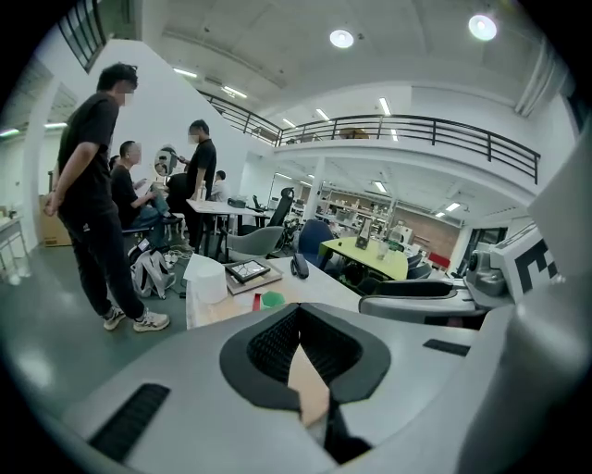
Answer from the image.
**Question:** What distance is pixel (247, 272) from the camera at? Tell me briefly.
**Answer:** About 503 mm from the camera.

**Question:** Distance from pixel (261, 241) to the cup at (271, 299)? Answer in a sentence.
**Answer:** The distance is about 678 mm.

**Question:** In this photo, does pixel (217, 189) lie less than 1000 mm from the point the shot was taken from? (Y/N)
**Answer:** N.

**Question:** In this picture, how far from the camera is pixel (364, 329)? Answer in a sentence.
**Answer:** I'd estimate 63 mm.

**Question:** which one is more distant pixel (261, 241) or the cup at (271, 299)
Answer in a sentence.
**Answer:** Pixel (261, 241) is farther.

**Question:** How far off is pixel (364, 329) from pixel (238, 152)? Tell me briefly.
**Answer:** Approximately 3460 mm.

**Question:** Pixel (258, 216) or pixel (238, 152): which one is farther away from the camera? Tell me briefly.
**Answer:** Probably pixel (238, 152).

